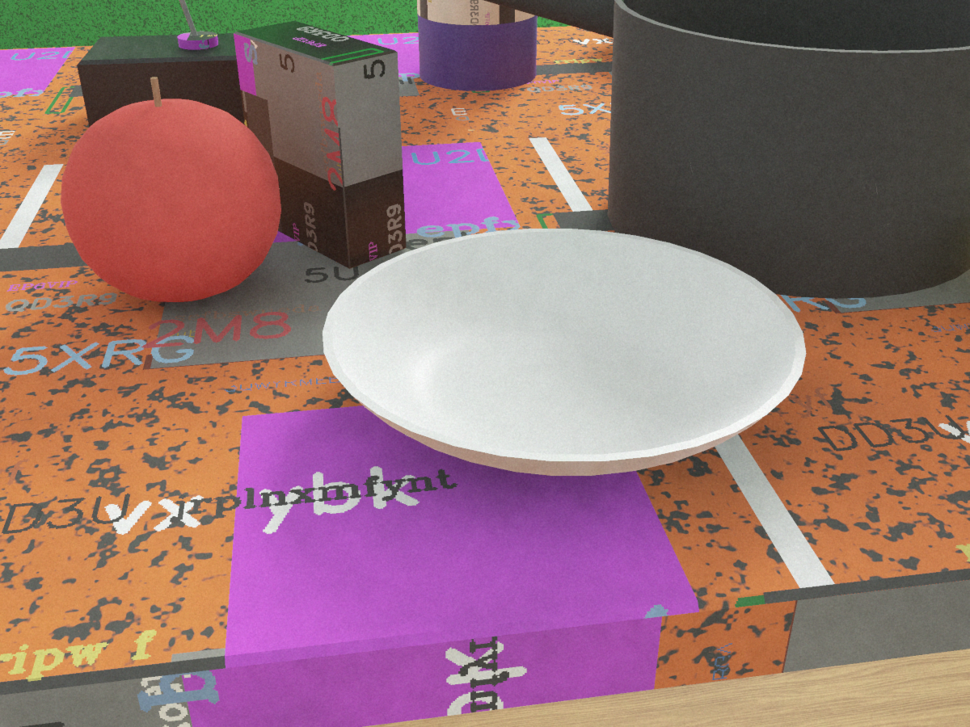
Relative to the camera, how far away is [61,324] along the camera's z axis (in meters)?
0.391

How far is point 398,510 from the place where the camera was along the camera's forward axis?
29.6 centimetres

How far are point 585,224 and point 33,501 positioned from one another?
265 mm

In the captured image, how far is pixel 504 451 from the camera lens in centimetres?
27.2

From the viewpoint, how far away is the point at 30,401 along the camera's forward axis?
1.132ft

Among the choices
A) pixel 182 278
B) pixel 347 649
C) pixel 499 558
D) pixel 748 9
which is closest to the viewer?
pixel 347 649

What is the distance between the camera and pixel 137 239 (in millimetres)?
363

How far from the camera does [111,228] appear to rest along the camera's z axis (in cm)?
36.3

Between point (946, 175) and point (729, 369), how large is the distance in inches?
4.91

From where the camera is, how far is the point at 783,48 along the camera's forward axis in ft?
1.191

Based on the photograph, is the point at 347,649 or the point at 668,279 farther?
the point at 668,279

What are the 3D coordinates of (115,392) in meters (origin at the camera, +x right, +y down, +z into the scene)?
(-0.124, 0.010, 0.350)

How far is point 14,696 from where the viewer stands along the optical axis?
0.794 ft

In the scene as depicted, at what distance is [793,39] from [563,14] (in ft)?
0.424

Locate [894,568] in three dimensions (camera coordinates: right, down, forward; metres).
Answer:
(0.107, 0.054, 0.274)

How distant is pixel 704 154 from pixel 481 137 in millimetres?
202

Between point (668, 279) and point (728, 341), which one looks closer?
point (728, 341)
